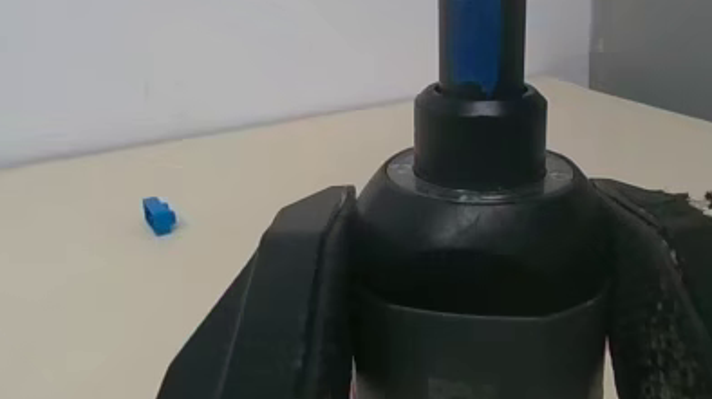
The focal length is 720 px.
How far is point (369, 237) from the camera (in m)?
0.09
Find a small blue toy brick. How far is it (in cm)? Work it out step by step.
Position in the image: (158, 215)
Edges: (142, 200), (173, 231)
Apparent size = sqrt((173 - 142)^2 + (231 - 200)^2) = 44 px
Actual size ≈ 3.1 cm
Distance = focal length * actual size / apparent size = 720 * 3.1 / 44 = 50.7 cm
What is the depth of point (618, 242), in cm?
8.5
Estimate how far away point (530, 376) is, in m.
0.08
